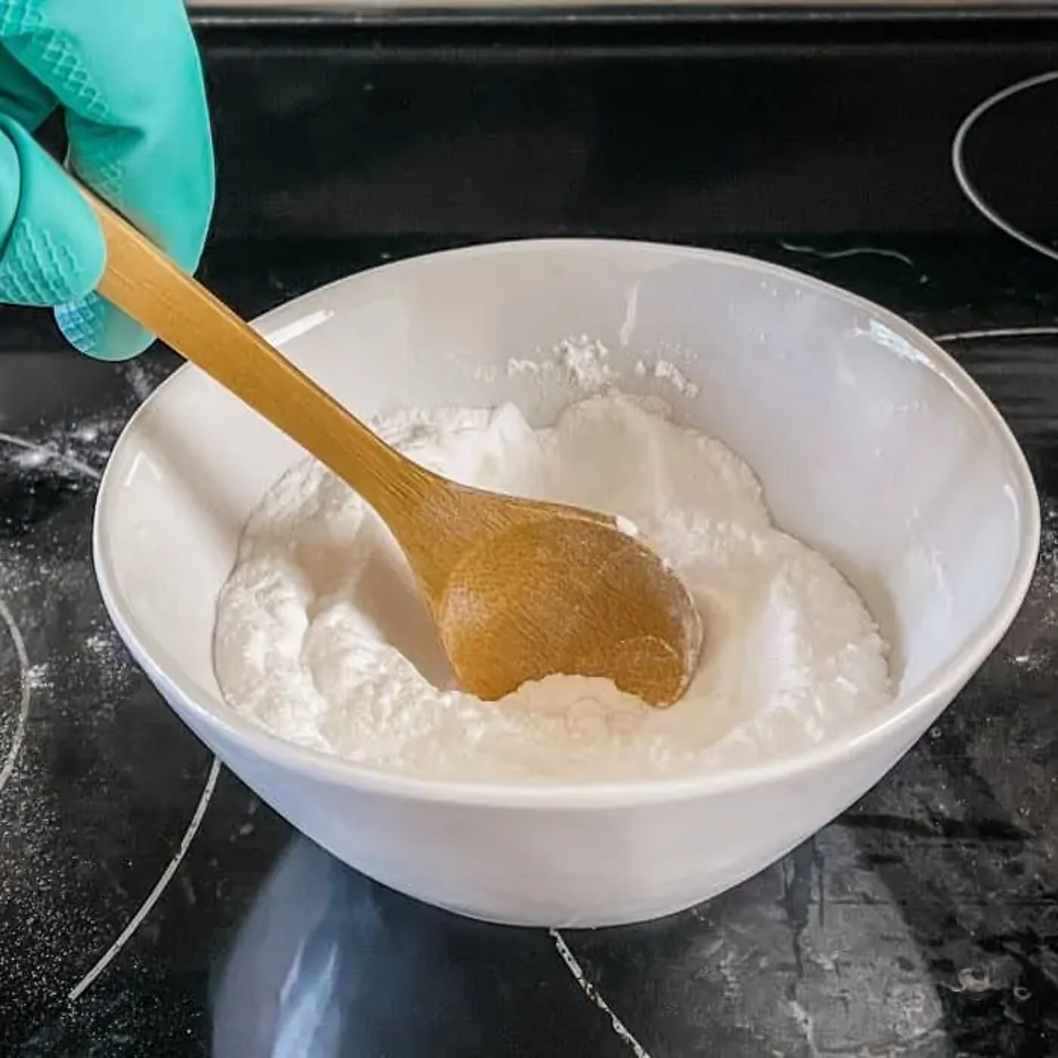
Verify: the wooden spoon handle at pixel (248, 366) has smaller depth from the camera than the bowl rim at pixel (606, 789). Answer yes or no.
no

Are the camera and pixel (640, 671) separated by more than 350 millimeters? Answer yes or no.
yes

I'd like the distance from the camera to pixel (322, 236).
74.9 centimeters

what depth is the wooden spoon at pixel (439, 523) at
60.1 centimeters

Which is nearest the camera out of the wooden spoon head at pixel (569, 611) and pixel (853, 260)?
the wooden spoon head at pixel (569, 611)

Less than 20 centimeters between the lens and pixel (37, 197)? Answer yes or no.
no

